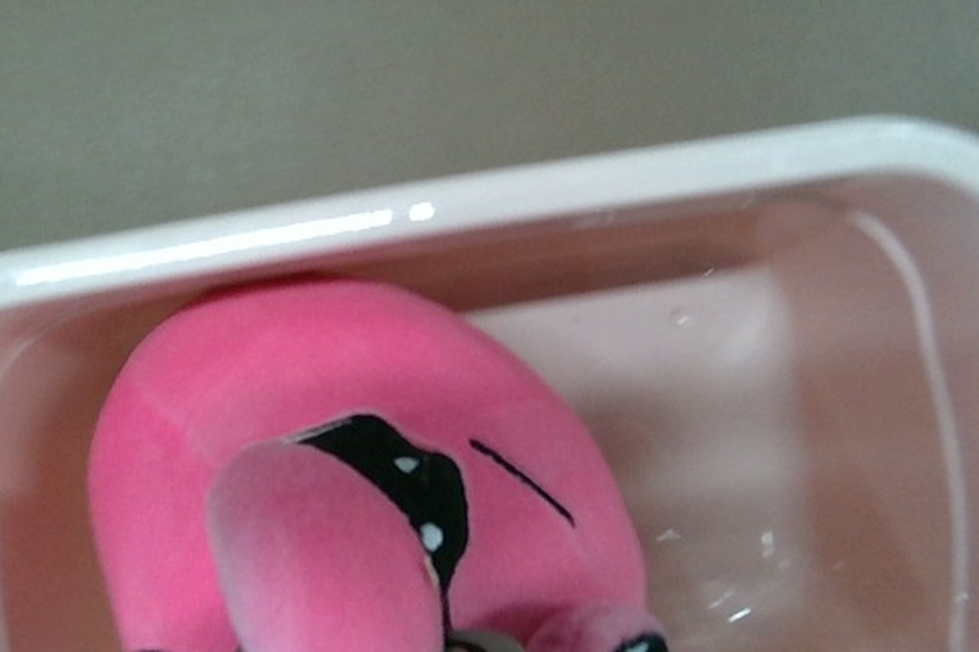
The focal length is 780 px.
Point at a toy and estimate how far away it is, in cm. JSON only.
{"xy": [392, 486], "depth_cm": 14.9}
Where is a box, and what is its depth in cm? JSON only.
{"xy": [811, 332], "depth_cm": 31.5}
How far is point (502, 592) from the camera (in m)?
0.180
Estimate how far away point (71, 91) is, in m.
0.324
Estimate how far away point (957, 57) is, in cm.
34.3
